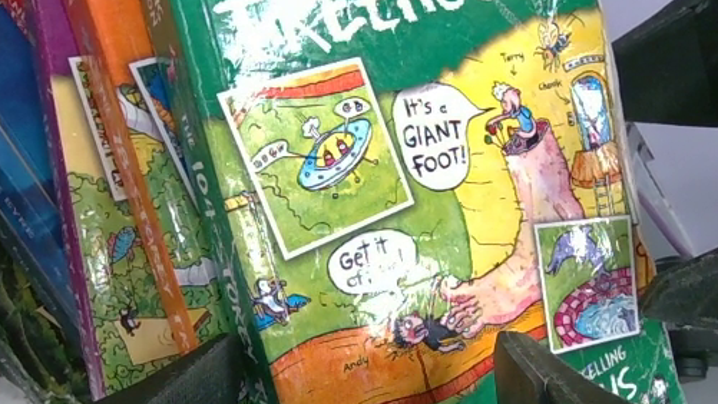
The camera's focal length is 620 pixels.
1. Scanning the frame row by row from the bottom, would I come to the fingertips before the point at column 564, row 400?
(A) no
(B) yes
(A) no
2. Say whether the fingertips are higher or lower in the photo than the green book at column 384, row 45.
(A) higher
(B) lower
(B) lower
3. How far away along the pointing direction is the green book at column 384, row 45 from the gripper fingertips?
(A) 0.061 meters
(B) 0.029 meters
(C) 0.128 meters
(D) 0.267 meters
(A) 0.061 meters
